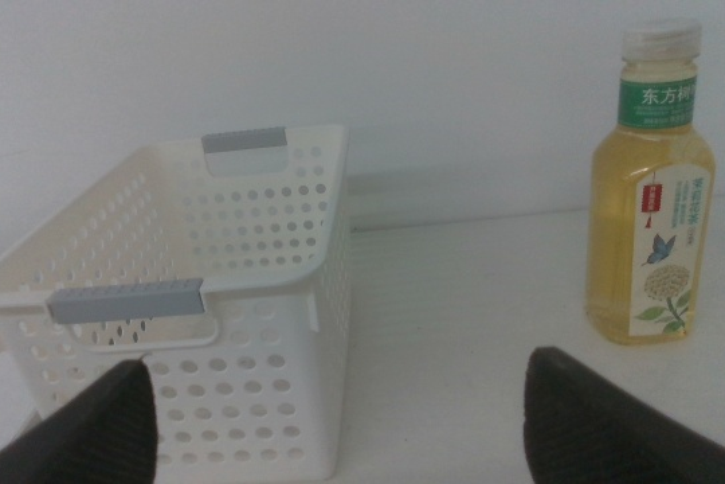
Q: Looking from the bottom of the picture upward, is the grey handle strip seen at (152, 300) seen later than the bottle seen at (653, 160)?
A: no
Q: To close the gap between the bottle seen at (653, 160) and the grey handle strip by moving only the grey handle strip, which way should the arm slide it in the image, right or left?
A: right
Q: If the grey handle strip's image x-coordinate (increasing rightward) were mistakenly reported using the bottle seen at (653, 160)'s, would the value be too small or too large?
A: too large
